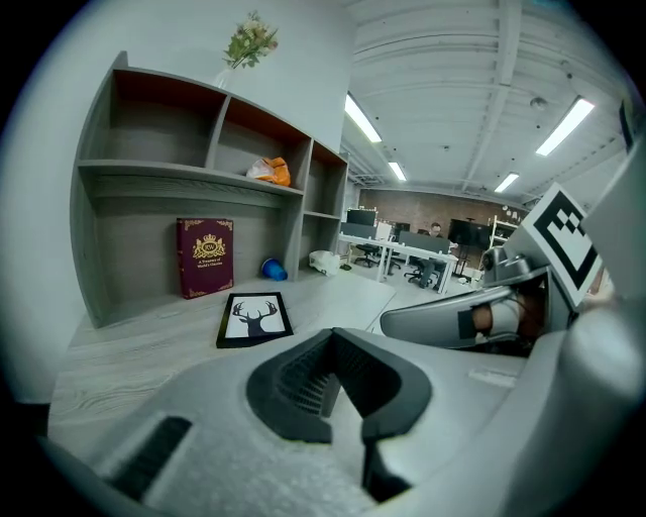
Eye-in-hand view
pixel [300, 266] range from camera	77.0 centimeters
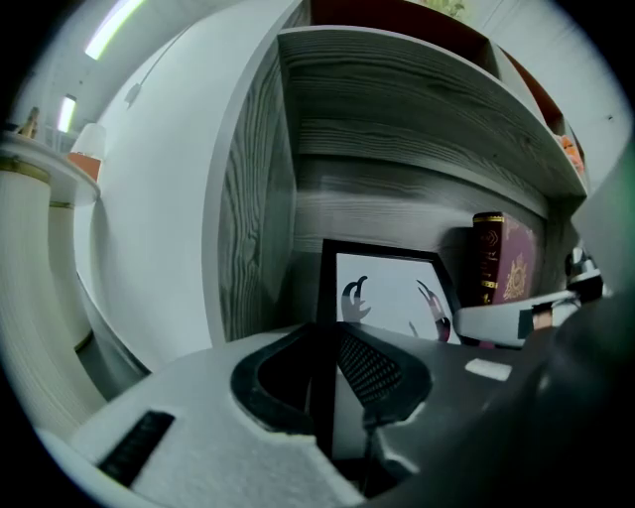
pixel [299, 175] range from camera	18.3 centimeters
